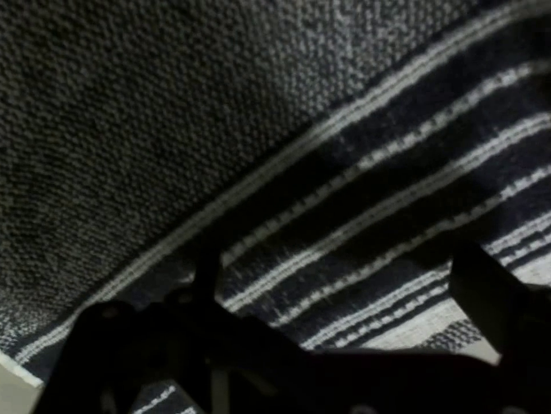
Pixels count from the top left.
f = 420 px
Quick one: depth of point (243, 158), in cm? No need to be exact. Answer: 16 cm
Point (40, 77) or point (179, 201), which one's closer? Answer: point (40, 77)
How much farther into the scene does point (359, 268) lie than point (59, 52), in cm? No need to be exact. Answer: 4 cm
Let me check the distance from point (59, 52) to point (17, 195). In cm, please. No need to be exact. Answer: 6 cm
I'm wondering how far point (20, 102) is from point (179, 201). In cm, please. No need to be exact. Answer: 7 cm
